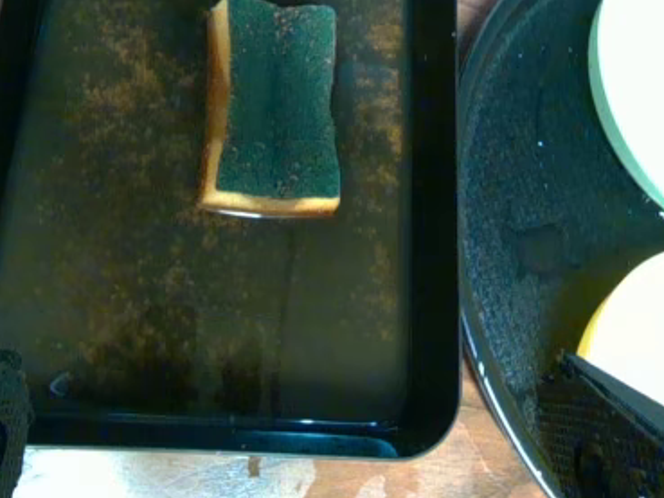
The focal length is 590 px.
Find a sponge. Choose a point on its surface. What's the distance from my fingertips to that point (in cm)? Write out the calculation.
Where the fingertips would meet: pixel (280, 383), depth ~ 9.5 cm
Sponge: pixel (270, 168), depth ~ 23.2 cm
Forward = object depth - fingertip depth = 23.2 - 9.5 = 13.7 cm
Right of the fingertips ~ -0.5 cm
Down from the fingertips ~ -3.7 cm
Distance = sqrt(forward**2 + right**2 + down**2) = sqrt(13.7**2 + (-0.5)**2 + (-3.7)**2) = 14.2 cm
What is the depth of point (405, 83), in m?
0.285
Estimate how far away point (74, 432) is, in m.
0.201
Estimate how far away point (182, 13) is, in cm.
26.9
